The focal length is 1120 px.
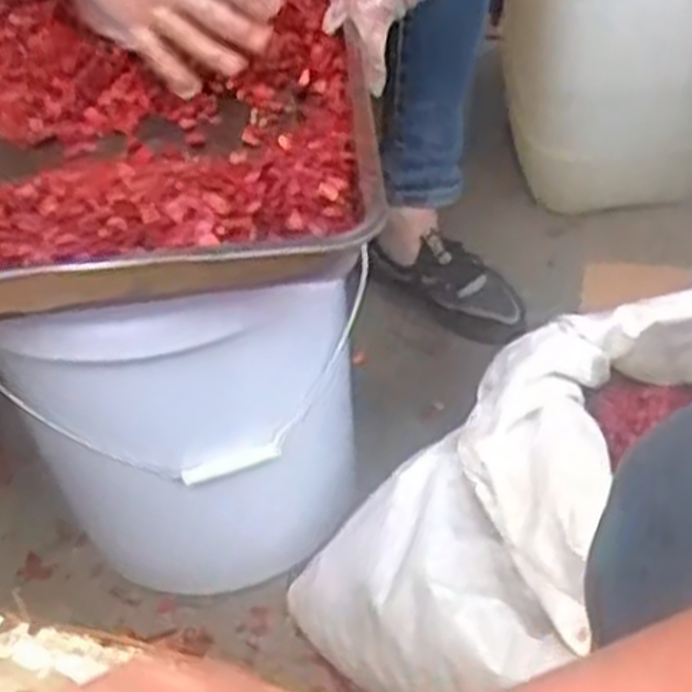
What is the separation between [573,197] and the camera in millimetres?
1340

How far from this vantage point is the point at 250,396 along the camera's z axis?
871 mm

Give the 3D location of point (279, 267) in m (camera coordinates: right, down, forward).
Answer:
(-0.041, -0.047, 0.698)

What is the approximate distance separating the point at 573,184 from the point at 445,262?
20.4 cm

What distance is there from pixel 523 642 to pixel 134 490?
13.79 inches

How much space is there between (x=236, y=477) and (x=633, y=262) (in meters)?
0.658

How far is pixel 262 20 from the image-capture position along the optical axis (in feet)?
2.956

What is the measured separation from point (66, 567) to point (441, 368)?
0.437 metres

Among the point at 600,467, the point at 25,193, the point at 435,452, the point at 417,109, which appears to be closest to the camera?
the point at 25,193

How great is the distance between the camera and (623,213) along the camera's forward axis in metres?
1.359

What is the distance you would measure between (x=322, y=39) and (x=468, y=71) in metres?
0.268

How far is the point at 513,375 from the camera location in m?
0.922

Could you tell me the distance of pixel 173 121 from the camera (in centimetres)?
90.8

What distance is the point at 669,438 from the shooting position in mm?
466

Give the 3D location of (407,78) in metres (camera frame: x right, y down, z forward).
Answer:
(0.061, -0.264, 1.144)

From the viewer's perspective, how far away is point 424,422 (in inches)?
46.17

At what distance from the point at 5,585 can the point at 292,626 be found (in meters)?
0.292

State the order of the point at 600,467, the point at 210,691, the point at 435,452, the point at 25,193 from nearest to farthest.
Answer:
the point at 210,691, the point at 25,193, the point at 600,467, the point at 435,452

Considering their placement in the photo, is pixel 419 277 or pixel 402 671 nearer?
pixel 402 671

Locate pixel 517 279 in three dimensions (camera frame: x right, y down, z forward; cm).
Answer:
(19.5, -7.5, 128.4)

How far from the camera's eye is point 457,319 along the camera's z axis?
122.0cm

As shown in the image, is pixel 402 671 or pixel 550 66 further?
pixel 550 66

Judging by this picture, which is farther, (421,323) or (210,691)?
(421,323)
